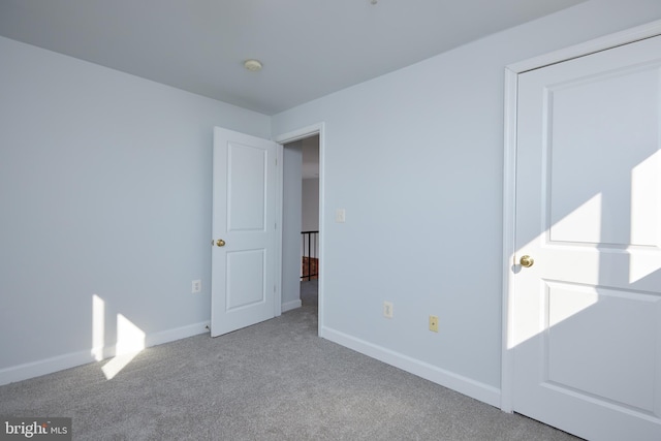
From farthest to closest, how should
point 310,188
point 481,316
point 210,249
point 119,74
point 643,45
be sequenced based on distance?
1. point 310,188
2. point 210,249
3. point 119,74
4. point 481,316
5. point 643,45

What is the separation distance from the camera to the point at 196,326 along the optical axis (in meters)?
3.08

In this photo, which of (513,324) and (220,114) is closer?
(513,324)

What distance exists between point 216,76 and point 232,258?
1646mm

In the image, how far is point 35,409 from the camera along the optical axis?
1.83 metres

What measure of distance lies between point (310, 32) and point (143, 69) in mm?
1463

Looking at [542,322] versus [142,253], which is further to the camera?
[142,253]

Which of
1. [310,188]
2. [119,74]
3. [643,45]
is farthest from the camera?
[310,188]

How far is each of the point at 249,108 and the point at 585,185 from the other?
9.90ft

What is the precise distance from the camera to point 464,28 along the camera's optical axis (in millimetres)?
1928

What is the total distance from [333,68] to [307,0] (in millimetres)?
785

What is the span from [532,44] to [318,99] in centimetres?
180

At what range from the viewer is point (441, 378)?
7.16 feet

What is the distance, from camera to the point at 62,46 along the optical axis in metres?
2.20

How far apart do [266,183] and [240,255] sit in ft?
2.72

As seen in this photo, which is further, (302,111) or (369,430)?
(302,111)

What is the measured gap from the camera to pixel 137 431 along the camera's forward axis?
1.66 metres

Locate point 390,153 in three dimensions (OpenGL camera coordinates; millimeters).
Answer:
(479, 533, -2518)

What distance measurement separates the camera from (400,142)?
246 cm

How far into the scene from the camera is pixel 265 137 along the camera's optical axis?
367 cm

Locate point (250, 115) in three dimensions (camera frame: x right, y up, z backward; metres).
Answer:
(-0.88, 1.16, -3.50)

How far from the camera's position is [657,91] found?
149cm

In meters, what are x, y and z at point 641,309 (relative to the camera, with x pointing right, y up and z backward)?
(1.50, -0.43, -1.53)
